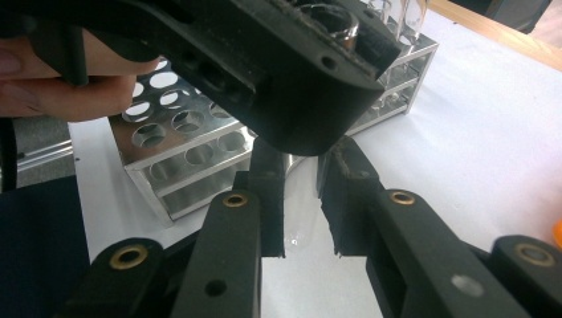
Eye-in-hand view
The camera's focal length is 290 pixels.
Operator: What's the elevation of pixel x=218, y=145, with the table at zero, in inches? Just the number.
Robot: 1.7
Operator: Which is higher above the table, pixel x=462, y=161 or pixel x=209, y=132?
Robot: pixel x=209, y=132
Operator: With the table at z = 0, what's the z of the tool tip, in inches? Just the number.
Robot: 3.9
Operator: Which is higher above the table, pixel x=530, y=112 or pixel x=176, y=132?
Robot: pixel x=176, y=132
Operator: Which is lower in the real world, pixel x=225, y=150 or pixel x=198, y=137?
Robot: pixel x=225, y=150
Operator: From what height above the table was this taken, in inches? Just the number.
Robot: 7.5
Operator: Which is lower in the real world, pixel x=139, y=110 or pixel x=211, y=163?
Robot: pixel x=211, y=163
